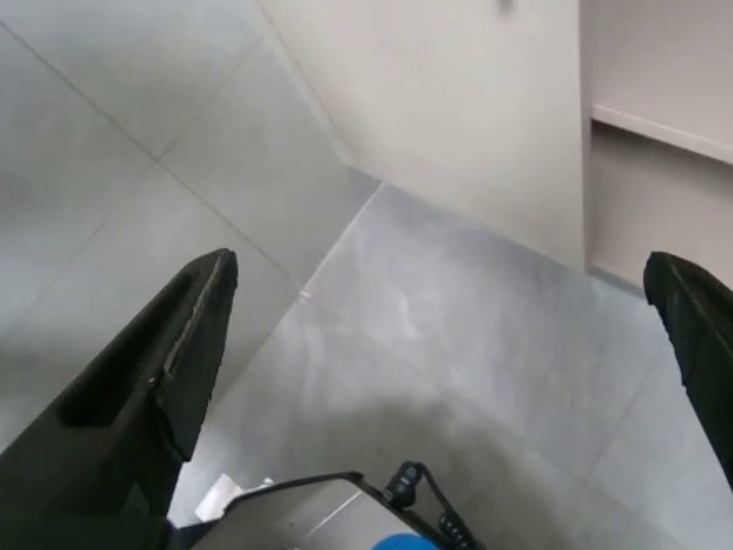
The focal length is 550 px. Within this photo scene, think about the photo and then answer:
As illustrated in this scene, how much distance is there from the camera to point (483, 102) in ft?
1.352

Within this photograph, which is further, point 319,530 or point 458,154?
point 319,530

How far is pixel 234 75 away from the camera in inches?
25.76

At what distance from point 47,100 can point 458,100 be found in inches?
15.04

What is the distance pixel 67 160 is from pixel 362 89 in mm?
303

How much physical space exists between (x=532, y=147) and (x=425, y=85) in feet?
0.330

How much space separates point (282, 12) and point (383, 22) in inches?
5.35

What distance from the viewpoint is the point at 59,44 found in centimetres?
51.4

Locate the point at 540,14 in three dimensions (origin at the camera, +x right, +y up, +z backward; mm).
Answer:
(101, 151, -309)

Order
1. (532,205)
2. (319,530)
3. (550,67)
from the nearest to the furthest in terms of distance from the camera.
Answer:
(550,67) → (532,205) → (319,530)

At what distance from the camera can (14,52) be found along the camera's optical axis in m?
0.493

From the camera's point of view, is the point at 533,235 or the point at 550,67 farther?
the point at 533,235

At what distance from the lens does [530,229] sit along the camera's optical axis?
1.736ft

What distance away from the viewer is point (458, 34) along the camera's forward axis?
0.369 meters

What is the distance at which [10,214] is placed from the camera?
0.553 metres

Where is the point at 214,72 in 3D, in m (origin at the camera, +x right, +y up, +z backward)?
(-0.171, 0.230, -0.635)

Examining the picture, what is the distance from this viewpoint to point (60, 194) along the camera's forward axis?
575mm

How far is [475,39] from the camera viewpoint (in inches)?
14.27

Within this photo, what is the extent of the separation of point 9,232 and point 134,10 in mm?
249

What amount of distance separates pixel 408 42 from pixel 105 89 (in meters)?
0.325

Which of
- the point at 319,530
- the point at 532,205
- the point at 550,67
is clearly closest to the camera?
the point at 550,67

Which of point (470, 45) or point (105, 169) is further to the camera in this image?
point (105, 169)

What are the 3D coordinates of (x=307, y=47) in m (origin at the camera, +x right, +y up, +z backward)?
(-0.055, 0.215, -0.524)
